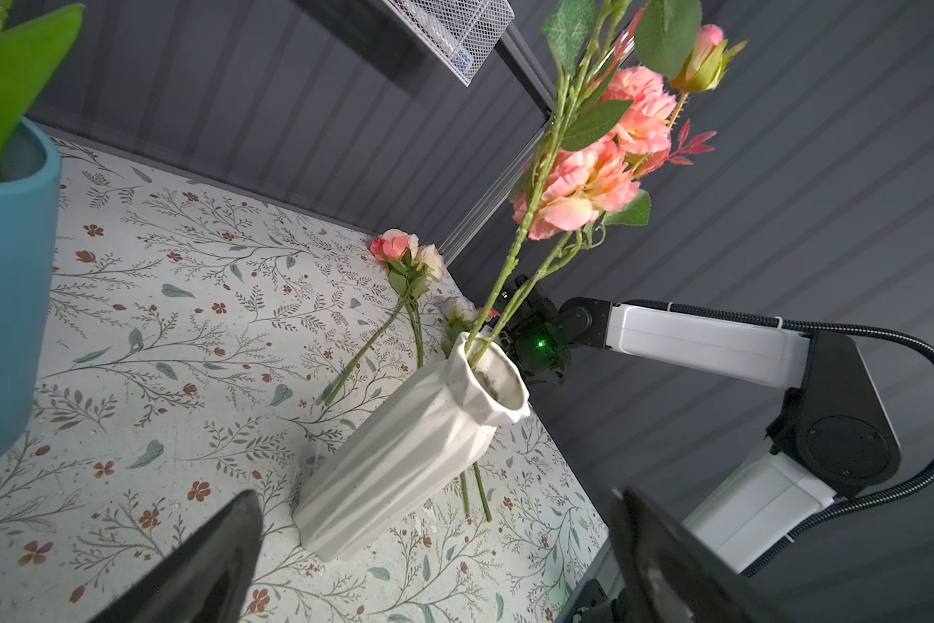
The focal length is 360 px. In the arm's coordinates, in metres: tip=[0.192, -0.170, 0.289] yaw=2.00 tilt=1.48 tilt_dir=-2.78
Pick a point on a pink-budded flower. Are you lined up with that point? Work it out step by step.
Pink-budded flower: at (588, 186)
Going straight down, the gripper lands: below the image
Offset right in the image ≈ 0.057 m
Offset up in the image ≈ 0.173 m
Image right, in the arm's axes = (cos(yaw), sin(yaw)) = (cos(2.00), sin(2.00)) = (-0.416, 0.909)
Image up, in the arm's axes = (-sin(yaw), cos(yaw)) = (-0.909, -0.416)
Move = offset right × image right + offset up × image up = 0.057 × (-0.416, 0.909) + 0.173 × (-0.909, -0.416) = (-0.181, -0.020) m
Goal = tip + move = (0.192, -0.170) + (-0.181, -0.020) = (0.011, -0.190) m
Length of the move = √((-0.181)² + (-0.020)²) = 0.182 m
Lined up (within 0.02 m)? 0.182 ≥ 0.02, so no
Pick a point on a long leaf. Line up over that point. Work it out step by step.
Long leaf: at (16, 56)
Going straight down, the gripper lands: below the image
Offset right in the image ≈ -0.184 m
Offset up in the image ≈ 0.115 m
Image right, in the arm's axes = (cos(yaw), sin(yaw)) = (cos(2.00), sin(2.00)) = (-0.416, 0.909)
Image up, in the arm's axes = (-sin(yaw), cos(yaw)) = (-0.909, -0.416)
Move = offset right × image right + offset up × image up = -0.184 × (-0.416, 0.909) + 0.115 × (-0.909, -0.416) = (-0.028, -0.215) m
Goal = tip + move = (0.192, -0.170) + (-0.028, -0.215) = (0.164, -0.385) m
Length of the move = √((-0.028)² + (-0.215)²) = 0.217 m
Lined up to begin with (within 0.02 m)? 0.217 ≥ 0.02, so no
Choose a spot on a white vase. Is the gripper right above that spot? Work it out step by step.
White vase: at (428, 430)
Going straight down, the gripper lands: below the image
Offset right in the image ≈ 0.066 m
Offset up in the image ≈ 0.115 m
Image right, in the arm's axes = (cos(yaw), sin(yaw)) = (cos(2.00), sin(2.00)) = (-0.416, 0.909)
Image up, in the arm's axes = (-sin(yaw), cos(yaw)) = (-0.909, -0.416)
Move = offset right × image right + offset up × image up = 0.066 × (-0.416, 0.909) + 0.115 × (-0.909, -0.416) = (-0.132, 0.012) m
Goal = tip + move = (0.192, -0.170) + (-0.132, 0.012) = (0.060, -0.158) m
Length of the move = √((-0.132)² + 0.012²) = 0.133 m
Lined up (within 0.02 m)? 0.133 ≥ 0.02, so no
